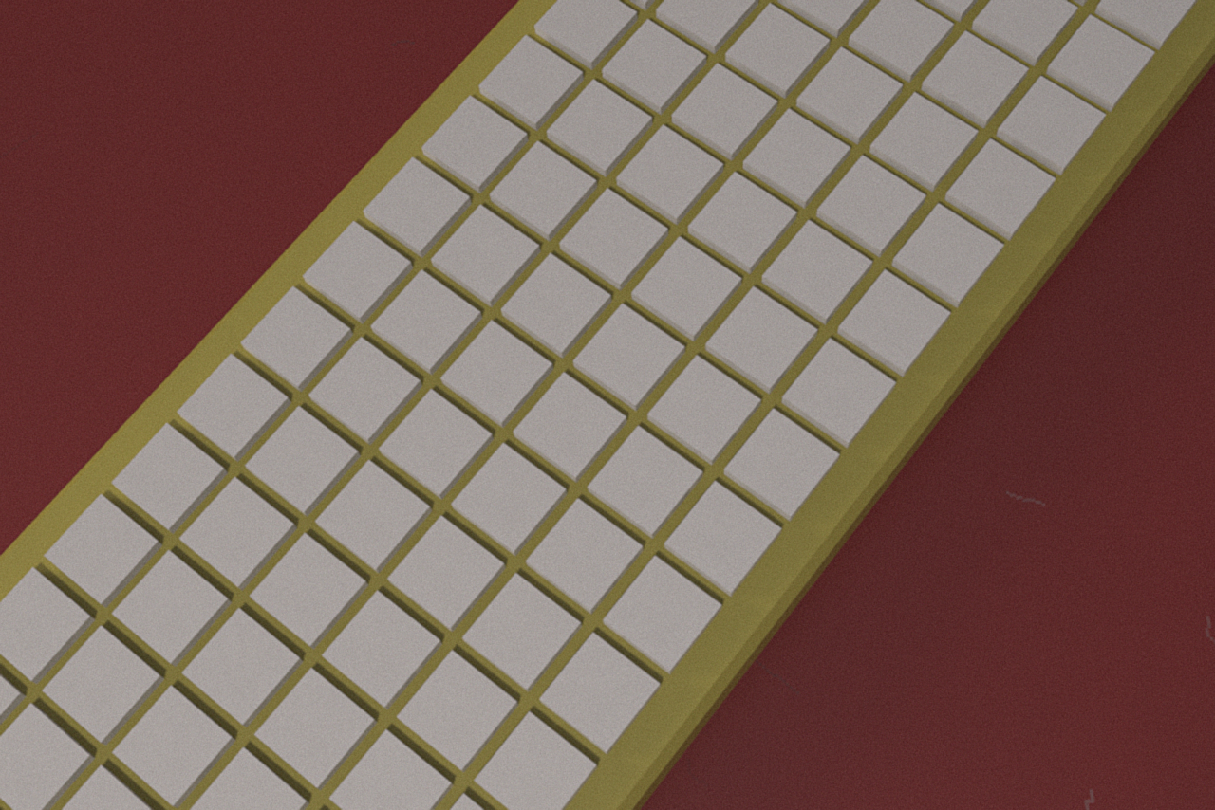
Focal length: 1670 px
1. Compare the spot at pixel 138,250 with the spot at pixel 119,652: which one is closer to the camera?
Looks like the spot at pixel 119,652.
2. Tell me how far into the scene the spot at pixel 237,64 sits, measured from the camera.
Roughly 386 millimetres.
3. For this image, determine the depth of the spot at pixel 488,110.
It's about 358 millimetres away.
